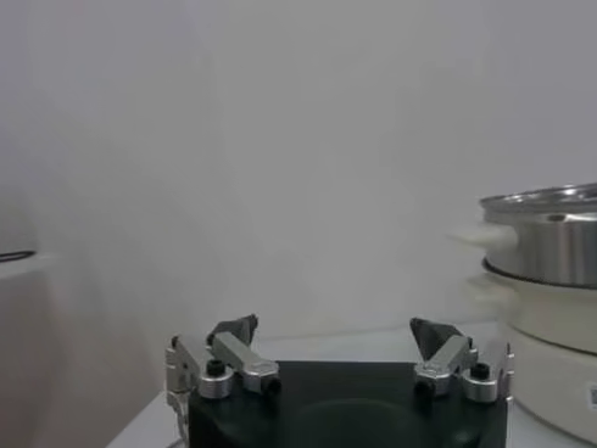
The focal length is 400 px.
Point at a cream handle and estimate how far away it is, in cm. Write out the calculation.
Location: (494, 236)
Opposite edges: (448, 236), (517, 236)
Apparent size = 517 - 448 = 69 px
Actual size ≈ 6.9 cm
Depth = focal length * actual size / apparent size = 400 * 6.9 / 69 = 40.0 cm
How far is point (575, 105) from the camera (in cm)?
62.1
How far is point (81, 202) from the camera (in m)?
0.73
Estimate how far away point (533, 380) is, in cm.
39.2
